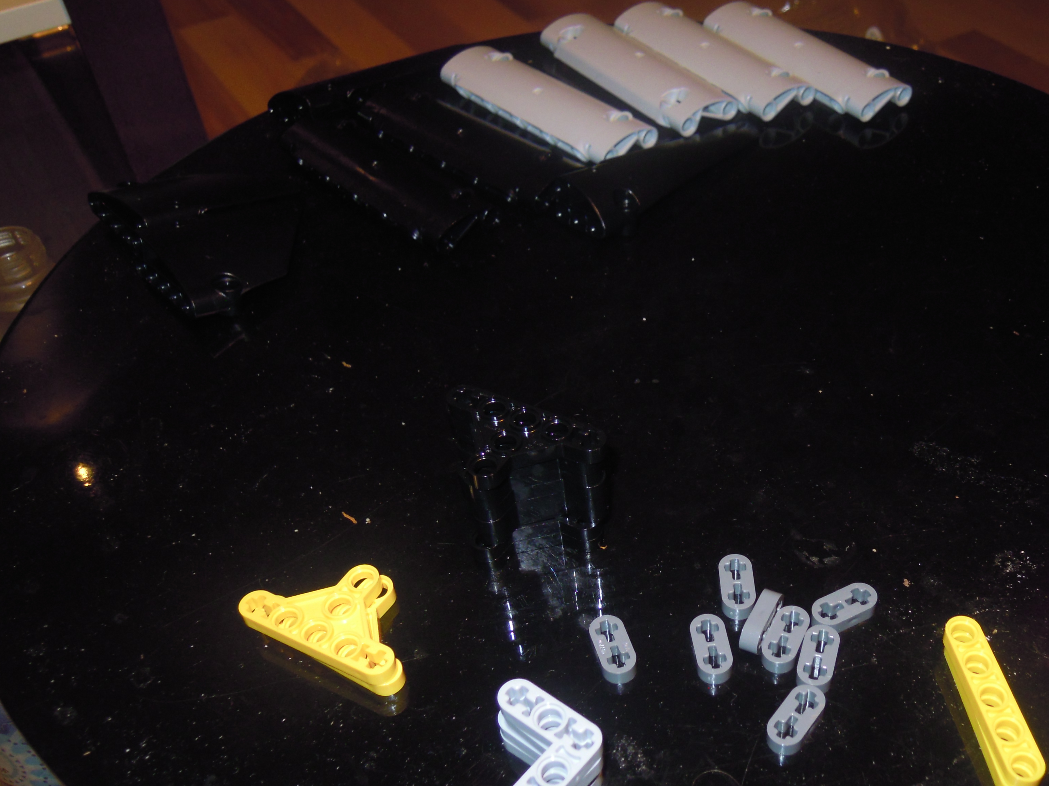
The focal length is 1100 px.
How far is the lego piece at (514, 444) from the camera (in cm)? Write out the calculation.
Edges: (461, 467), (609, 467)
True size ≈ 3.4 cm
Size in pixels = 609 - 461 = 148 px
Depth = focal length * true size / size in pixels = 1100 * 3.4 / 148 = 25.3 cm
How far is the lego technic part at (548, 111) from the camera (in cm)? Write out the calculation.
Edges: (456, 54), (647, 148)
True size ≈ 7.7 cm
Size in pixels = sqrt((647 - 456)^2 + (148 - 54)^2) = 213 px
Depth = focal length * true size / size in pixels = 1100 * 7.7 / 213 = 39.8 cm
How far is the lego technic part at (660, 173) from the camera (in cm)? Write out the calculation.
Edges: (544, 206), (756, 134)
True size ≈ 7.5 cm
Size in pixels = sqrt((756 - 544)^2 + (206 - 134)^2) = 224 px
Depth = focal length * true size / size in pixels = 1100 * 7.5 / 224 = 36.8 cm
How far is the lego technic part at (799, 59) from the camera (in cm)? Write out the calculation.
Edges: (715, 10), (900, 106)
True size ≈ 7.9 cm
Size in pixels = sqrt((900 - 715)^2 + (106 - 10)^2) = 208 px
Depth = focal length * true size / size in pixels = 1100 * 7.9 / 208 = 41.8 cm
